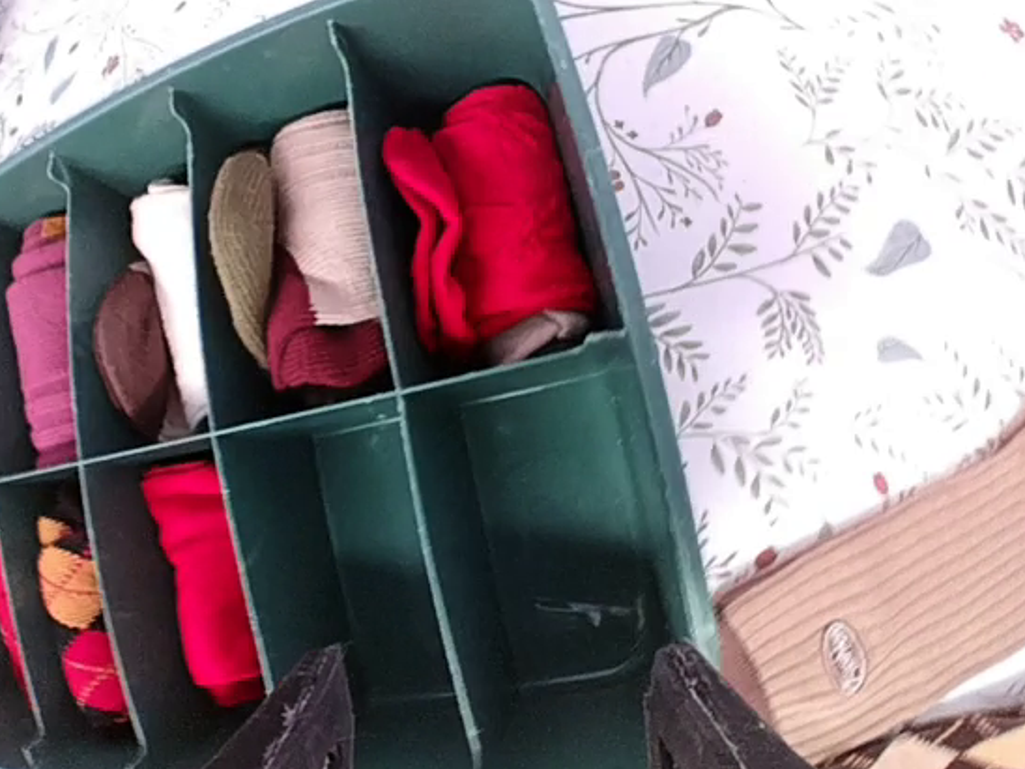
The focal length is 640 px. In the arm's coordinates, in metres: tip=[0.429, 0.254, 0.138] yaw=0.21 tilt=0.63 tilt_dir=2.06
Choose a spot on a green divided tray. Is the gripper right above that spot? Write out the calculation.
Green divided tray: at (539, 519)
Spot straight below the gripper: (567, 554)
Offset right in the image ~ -0.009 m
Offset up in the image ~ 0.013 m
Image right, in the arm's axes = (cos(yaw), sin(yaw)) = (cos(0.21), sin(0.21)) = (0.978, 0.208)
Image up, in the arm's axes = (-sin(yaw), cos(yaw)) = (-0.208, 0.978)
Move = offset right * image right + offset up * image up = -0.009 * (0.978, 0.208) + 0.013 * (-0.208, 0.978) = (-0.012, 0.011) m
Goal = tip + move = (0.429, 0.254) + (-0.012, 0.011) = (0.417, 0.265) m
Distance to move = sqrt((-0.012)**2 + 0.011**2) = 0.016 m
Lined up (within 0.02 m)? 0.016 < 0.02, so yes
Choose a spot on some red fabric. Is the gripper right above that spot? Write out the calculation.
Red fabric: at (182, 493)
Spot straight below the gripper: (567, 554)
Offset right in the image ~ -0.128 m
Offset up in the image ~ 0.021 m
Image right, in the arm's axes = (cos(yaw), sin(yaw)) = (cos(0.21), sin(0.21)) = (0.978, 0.208)
Image up, in the arm's axes = (-sin(yaw), cos(yaw)) = (-0.208, 0.978)
Move = offset right * image right + offset up * image up = -0.128 * (0.978, 0.208) + 0.021 * (-0.208, 0.978) = (-0.130, -0.006) m
Goal = tip + move = (0.429, 0.254) + (-0.130, -0.006) = (0.299, 0.248) m
Distance to move = sqrt((-0.130)**2 + (-0.006)**2) = 0.130 m
Lined up (within 0.02 m)? 0.130 >= 0.02, so no
